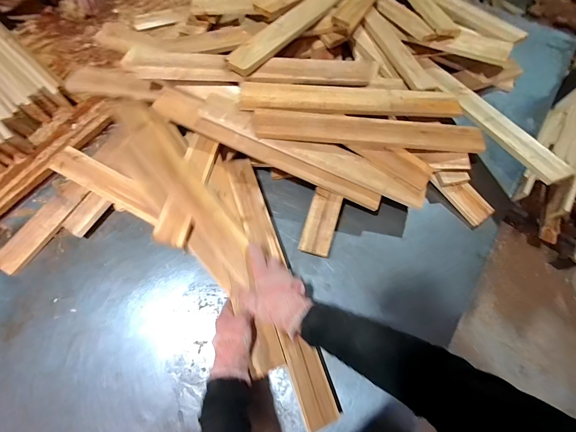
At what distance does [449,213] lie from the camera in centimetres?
61.7

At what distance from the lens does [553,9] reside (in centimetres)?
155.8

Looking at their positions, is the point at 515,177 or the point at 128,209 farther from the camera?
the point at 515,177

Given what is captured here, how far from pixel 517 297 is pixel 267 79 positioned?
4.824 ft

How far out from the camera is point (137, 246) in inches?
22.87

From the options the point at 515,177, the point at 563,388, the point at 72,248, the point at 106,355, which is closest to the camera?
the point at 106,355

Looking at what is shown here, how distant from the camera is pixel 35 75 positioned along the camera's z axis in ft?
2.17

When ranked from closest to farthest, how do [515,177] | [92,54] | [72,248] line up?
[72,248] < [515,177] < [92,54]

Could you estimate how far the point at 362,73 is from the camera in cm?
64.4

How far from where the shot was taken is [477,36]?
731 millimetres

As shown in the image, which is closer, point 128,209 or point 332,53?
point 128,209

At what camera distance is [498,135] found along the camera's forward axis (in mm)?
608

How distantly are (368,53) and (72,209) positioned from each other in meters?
0.81

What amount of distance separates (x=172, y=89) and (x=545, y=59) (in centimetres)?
104.6

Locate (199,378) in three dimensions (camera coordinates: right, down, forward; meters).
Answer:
(-0.163, 0.298, 0.495)

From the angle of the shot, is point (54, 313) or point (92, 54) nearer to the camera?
point (54, 313)

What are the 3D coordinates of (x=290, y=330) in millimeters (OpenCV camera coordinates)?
(3, 170, 401)

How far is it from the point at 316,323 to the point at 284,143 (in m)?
0.35

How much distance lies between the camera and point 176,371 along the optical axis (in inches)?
19.74

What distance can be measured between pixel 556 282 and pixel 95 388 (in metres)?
1.83

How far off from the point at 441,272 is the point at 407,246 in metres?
0.09

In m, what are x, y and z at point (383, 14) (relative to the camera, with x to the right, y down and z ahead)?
(0.273, -0.577, 0.771)

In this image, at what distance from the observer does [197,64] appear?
1.831 feet
